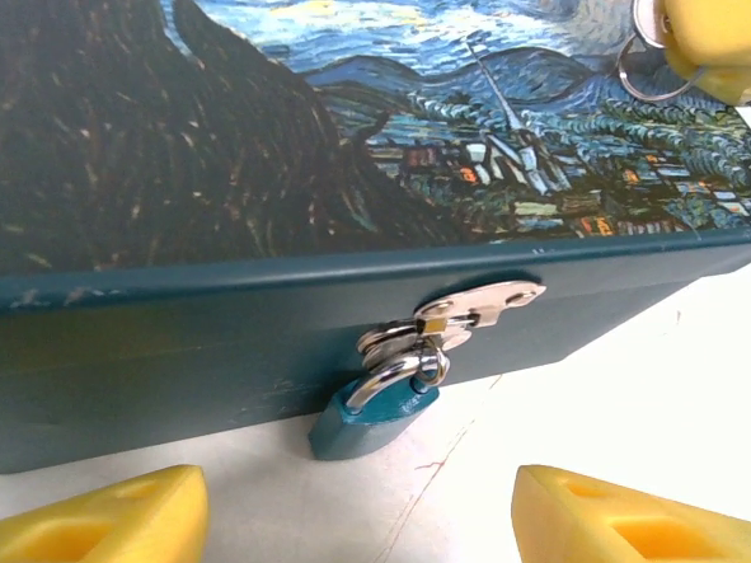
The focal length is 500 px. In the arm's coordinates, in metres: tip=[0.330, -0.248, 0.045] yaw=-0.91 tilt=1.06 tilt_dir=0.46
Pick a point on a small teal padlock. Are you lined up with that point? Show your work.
Small teal padlock: at (370, 417)
Where the gripper would land if lowered straight down: (322, 517)
Gap right in the image ≈ 0.000 m
Gap up in the image ≈ 0.014 m
Image right, in the arm's axes = (cos(yaw), sin(yaw)) = (cos(-0.91), sin(-0.91)) = (0.614, -0.790)
Image up, in the arm's axes = (-sin(yaw), cos(yaw)) = (0.790, 0.614)
Move = gap right * image right + gap up * image up = 0.000 * (0.614, -0.790) + 0.014 * (0.790, 0.614) = (0.011, 0.009) m
Goal = tip + move = (0.330, -0.248) + (0.011, 0.009) = (0.341, -0.239) m
Distance to move = sqrt(0.011^2 + 0.009^2) = 0.014 m
Lined up (within 0.02 m)? 0.014 < 0.02, so yes
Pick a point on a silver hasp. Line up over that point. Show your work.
Silver hasp: at (479, 309)
Where the gripper would land if lowered straight down: (322, 517)
Gap right in the image ≈ 0.006 m
Gap up in the image ≈ 0.019 m
Image right, in the arm's axes = (cos(yaw), sin(yaw)) = (cos(-0.91), sin(-0.91)) = (0.614, -0.790)
Image up, in the arm's axes = (-sin(yaw), cos(yaw)) = (0.790, 0.614)
Move = gap right * image right + gap up * image up = 0.006 * (0.614, -0.790) + 0.019 * (0.790, 0.614) = (0.019, 0.007) m
Goal = tip + move = (0.330, -0.248) + (0.019, 0.007) = (0.349, -0.241) m
Distance to move = sqrt(0.019^2 + 0.007^2) = 0.02025 m
Lined up already (within 0.02 m)? 0.02025 >= 0.02, so no
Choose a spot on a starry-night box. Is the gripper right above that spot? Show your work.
Starry-night box: at (339, 126)
Where the gripper would land if lowered straight down: (322, 517)
Gap right in the image ≈ -0.020 m, ignoring height (the point only appears right of the landing spot because of the viewpoint)
Gap up in the image ≈ 0.036 m
Image right, in the arm's axes = (cos(yaw), sin(yaw)) = (cos(-0.91), sin(-0.91)) = (0.614, -0.790)
Image up, in the arm's axes = (-sin(yaw), cos(yaw)) = (0.790, 0.614)
Move = gap right * image right + gap up * image up = -0.020 * (0.614, -0.790) + 0.036 * (0.790, 0.614) = (0.016, 0.038) m
Goal = tip + move = (0.330, -0.248) + (0.016, 0.038) = (0.346, -0.210) m
Distance to move = sqrt(0.016^2 + 0.038^2) = 0.041 m
Lined up (within 0.02 m)? 0.041 >= 0.02, so no
